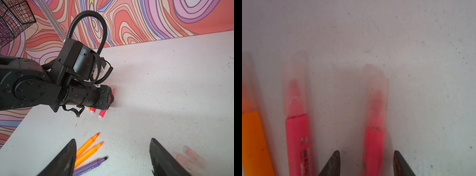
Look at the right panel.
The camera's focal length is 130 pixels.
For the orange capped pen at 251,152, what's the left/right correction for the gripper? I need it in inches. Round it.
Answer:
left by 3 in
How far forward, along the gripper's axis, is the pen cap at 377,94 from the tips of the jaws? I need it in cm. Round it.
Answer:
about 3 cm
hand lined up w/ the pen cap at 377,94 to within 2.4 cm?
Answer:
no
